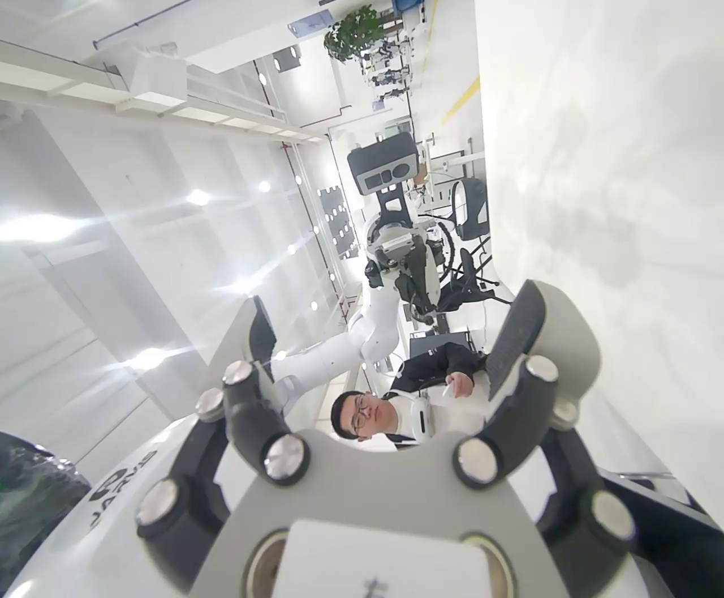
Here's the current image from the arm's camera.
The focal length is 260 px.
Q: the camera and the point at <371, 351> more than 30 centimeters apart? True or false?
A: True.
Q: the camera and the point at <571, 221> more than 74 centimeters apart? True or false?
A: False.
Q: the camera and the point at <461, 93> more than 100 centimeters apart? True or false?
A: True.
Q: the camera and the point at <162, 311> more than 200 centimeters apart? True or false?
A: True.
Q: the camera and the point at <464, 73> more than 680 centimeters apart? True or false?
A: False.
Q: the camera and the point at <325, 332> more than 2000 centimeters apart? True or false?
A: False.
